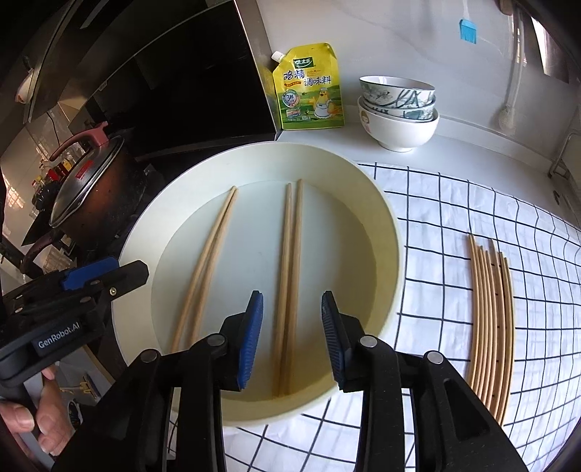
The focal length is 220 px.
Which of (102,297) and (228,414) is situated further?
(228,414)

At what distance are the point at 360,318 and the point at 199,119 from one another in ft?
1.549

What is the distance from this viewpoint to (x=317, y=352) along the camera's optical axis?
0.172 m

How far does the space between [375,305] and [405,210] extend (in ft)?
0.469

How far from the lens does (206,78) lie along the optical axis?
0.301 metres

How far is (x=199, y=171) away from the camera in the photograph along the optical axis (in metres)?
0.263

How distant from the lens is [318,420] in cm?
15.7

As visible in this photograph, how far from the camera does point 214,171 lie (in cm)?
27.1

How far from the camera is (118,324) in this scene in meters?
0.163

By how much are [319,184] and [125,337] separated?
27.2cm

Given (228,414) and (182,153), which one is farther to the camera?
(182,153)

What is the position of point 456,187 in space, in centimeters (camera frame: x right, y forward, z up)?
(22.7, 23.7, 8.3)

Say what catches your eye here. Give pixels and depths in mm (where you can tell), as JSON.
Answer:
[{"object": "lidded pot", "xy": [90, 196]}, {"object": "white checked cloth", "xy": [471, 203], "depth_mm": 229}, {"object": "large cream round tray", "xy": [384, 218], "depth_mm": 175}, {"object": "yellow seasoning pouch", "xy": [311, 87], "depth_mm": 338}]

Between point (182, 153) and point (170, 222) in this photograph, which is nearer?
point (170, 222)

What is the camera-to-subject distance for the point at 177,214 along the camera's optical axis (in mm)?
274

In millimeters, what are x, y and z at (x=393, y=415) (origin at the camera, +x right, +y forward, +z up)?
(27, 43, -45)

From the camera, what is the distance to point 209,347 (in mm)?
72

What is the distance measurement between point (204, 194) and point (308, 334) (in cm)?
22.6
